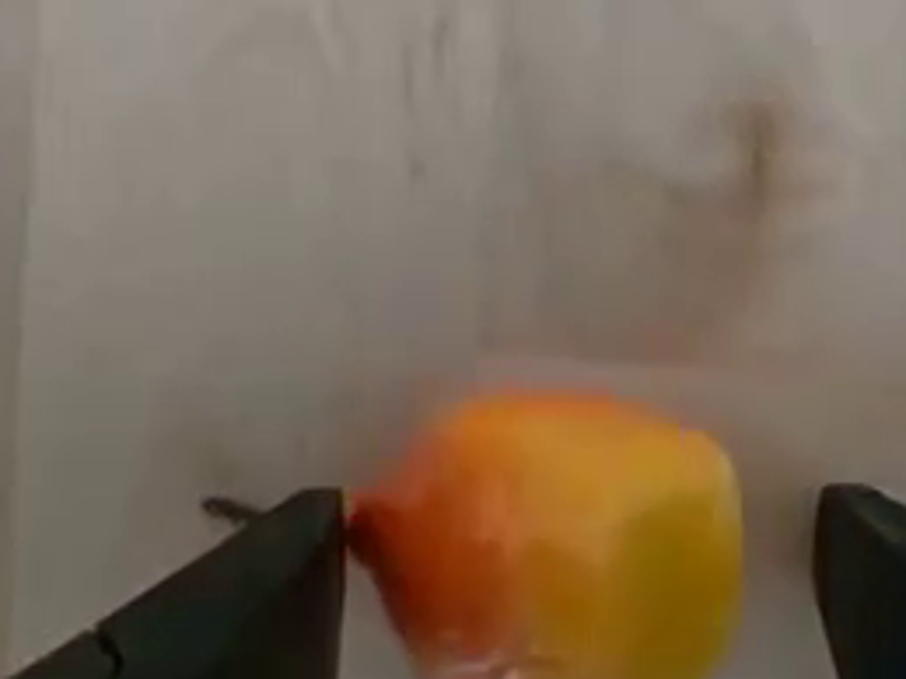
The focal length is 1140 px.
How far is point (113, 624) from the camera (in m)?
0.075
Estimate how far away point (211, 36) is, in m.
0.116
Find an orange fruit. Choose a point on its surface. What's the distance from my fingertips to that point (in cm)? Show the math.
Where the fingertips would meet: pixel (577, 535), depth ~ 10.9 cm
Orange fruit: pixel (550, 523), depth ~ 9.7 cm
Ahead = object depth - fingertip depth = 9.7 - 10.9 = -1.2 cm
Right of the fingertips ~ -0.3 cm
Down from the fingertips ~ -0.3 cm
Distance = sqrt(ahead**2 + right**2 + down**2) = sqrt((-1.2)**2 + (-0.3)**2 + (-0.3)**2) = 1.3 cm
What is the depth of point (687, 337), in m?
0.113
